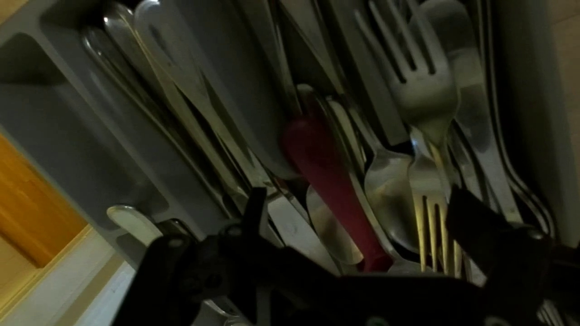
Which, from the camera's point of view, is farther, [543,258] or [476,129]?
[476,129]

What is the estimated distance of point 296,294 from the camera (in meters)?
0.08

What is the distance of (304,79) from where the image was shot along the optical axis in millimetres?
175

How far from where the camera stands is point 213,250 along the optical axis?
11.2cm

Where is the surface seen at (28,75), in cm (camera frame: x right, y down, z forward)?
(-15.2, -5.1, 19.1)

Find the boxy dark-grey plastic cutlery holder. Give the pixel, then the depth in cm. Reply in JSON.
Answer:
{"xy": [77, 124], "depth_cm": 21.7}

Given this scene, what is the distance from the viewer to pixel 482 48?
0.438ft

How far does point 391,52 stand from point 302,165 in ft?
0.24

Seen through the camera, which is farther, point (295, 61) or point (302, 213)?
point (302, 213)

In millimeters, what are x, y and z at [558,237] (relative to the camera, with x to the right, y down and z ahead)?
(133, 37, 167)

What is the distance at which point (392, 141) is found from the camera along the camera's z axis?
16.4 centimetres

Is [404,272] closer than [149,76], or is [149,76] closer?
[149,76]

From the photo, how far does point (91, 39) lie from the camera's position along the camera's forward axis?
0.16 m

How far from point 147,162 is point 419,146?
142 mm

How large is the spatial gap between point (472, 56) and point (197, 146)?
5.87 inches

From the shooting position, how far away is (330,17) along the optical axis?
152 mm

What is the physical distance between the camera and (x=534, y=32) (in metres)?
0.12

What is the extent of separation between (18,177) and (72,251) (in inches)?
24.34
